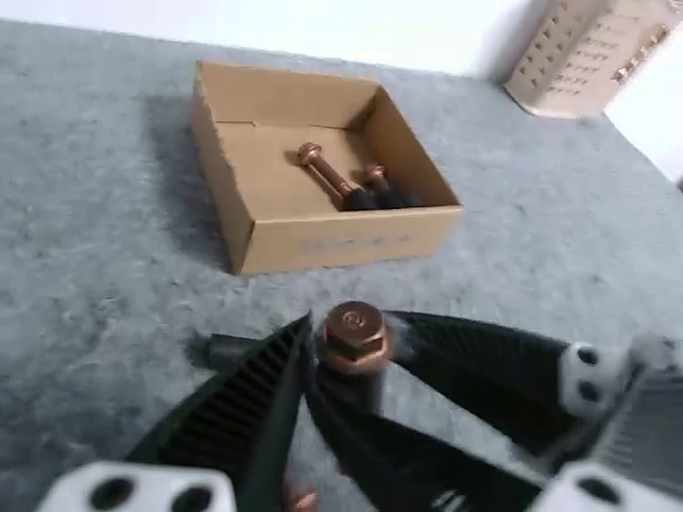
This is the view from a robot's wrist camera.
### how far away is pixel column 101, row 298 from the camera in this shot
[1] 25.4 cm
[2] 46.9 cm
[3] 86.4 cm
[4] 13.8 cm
1

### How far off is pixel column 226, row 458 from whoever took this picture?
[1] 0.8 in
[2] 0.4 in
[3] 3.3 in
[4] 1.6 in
3

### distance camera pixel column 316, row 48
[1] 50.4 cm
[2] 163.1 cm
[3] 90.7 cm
1

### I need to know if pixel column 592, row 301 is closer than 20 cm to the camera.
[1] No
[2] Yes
1

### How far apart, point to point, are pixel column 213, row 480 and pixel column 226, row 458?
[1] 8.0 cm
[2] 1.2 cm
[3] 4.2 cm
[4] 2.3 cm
2

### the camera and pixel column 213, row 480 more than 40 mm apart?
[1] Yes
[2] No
1

